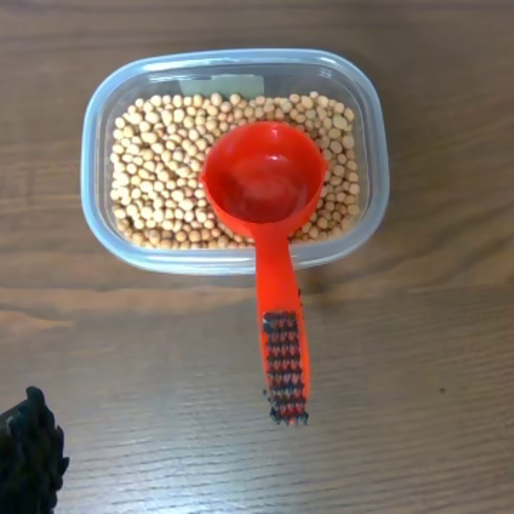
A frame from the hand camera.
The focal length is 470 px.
* **claw alignment to the orange-red plastic scoop:** Left 0.5 centimeters; up 0.3 centimeters.
* **tool tip to the orange-red plastic scoop along axis:** 19.5 centimeters.
